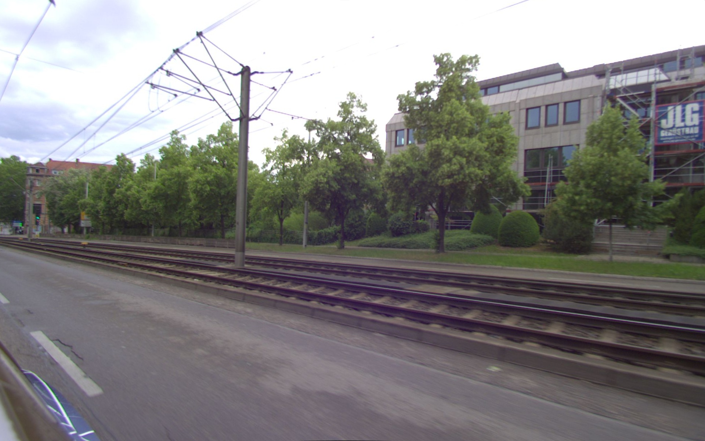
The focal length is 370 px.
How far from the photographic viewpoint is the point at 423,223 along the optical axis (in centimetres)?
3185

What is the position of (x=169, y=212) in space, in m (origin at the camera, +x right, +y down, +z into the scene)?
(-21.06, -0.73, 43.50)

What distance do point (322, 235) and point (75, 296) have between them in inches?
1026

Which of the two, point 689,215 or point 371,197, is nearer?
point 689,215

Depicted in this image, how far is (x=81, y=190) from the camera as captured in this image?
70.6 metres

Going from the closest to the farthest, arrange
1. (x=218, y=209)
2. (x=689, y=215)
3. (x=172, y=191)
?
1. (x=689, y=215)
2. (x=218, y=209)
3. (x=172, y=191)

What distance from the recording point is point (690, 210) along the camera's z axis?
62.1ft

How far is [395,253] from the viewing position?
2445cm

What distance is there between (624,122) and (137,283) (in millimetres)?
19991

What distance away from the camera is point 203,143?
38031 mm

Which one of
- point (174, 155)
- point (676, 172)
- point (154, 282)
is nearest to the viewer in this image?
point (154, 282)

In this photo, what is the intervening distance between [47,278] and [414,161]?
17292 mm

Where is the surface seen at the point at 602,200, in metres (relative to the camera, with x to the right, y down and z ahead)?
(11.27, -0.83, 16.14)

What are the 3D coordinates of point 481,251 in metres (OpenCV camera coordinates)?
(9.16, 2.11, 24.88)

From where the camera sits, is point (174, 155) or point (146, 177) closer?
point (174, 155)

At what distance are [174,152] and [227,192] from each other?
13.0 metres

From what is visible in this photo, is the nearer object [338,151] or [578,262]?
[578,262]

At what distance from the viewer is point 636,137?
1595 cm

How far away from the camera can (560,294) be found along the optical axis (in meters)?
8.70

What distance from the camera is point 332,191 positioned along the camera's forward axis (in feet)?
77.3

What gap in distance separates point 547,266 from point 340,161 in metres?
15.9

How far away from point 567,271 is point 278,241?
1094 inches

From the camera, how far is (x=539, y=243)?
80.7ft
